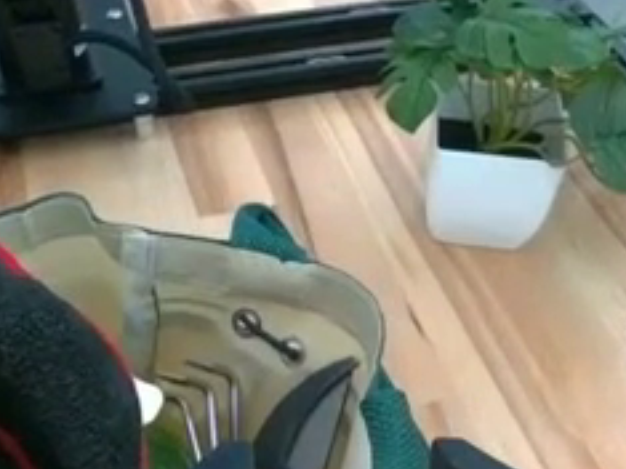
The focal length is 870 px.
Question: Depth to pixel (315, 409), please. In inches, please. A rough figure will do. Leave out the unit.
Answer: 10

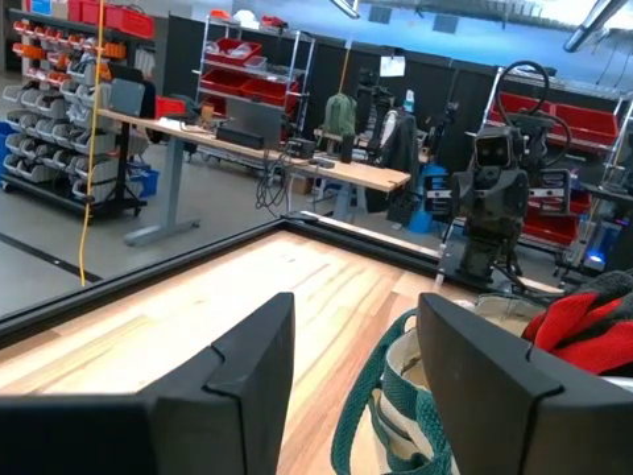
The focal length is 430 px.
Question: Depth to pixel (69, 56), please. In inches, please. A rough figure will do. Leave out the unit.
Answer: 110

